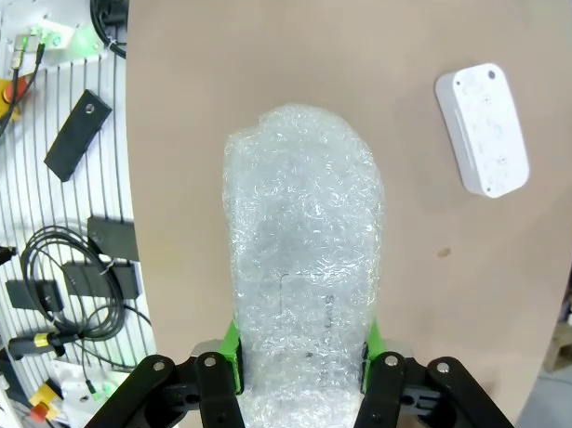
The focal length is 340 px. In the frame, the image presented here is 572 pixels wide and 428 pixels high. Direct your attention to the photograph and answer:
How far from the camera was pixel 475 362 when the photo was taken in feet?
1.305

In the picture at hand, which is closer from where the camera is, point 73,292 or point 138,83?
point 138,83

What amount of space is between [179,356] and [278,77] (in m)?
0.357

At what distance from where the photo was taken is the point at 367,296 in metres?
0.106

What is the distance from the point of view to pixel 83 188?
0.497 metres

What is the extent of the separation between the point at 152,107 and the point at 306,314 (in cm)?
30.9

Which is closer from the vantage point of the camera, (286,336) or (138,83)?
(286,336)

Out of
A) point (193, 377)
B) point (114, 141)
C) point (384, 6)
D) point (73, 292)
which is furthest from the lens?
point (73, 292)

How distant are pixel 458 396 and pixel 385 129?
0.982 ft

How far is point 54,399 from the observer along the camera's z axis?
55.8 centimetres

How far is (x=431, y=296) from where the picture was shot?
1.228 feet

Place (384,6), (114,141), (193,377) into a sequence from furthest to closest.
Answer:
(114,141) > (384,6) > (193,377)

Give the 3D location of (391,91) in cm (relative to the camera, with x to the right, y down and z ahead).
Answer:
(11.0, -12.9, 32.6)

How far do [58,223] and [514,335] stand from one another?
77.0 centimetres

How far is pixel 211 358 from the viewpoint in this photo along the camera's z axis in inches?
3.94

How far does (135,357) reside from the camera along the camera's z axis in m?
0.567

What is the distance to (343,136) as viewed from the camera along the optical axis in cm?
10.8

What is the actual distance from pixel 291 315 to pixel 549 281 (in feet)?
1.531

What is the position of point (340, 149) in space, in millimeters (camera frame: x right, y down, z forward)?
(18, -21, 106)

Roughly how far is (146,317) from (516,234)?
0.593 meters

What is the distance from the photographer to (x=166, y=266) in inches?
14.52

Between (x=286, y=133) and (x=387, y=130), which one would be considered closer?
(x=286, y=133)

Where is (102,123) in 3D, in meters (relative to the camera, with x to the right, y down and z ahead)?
(-0.290, -0.146, 0.467)
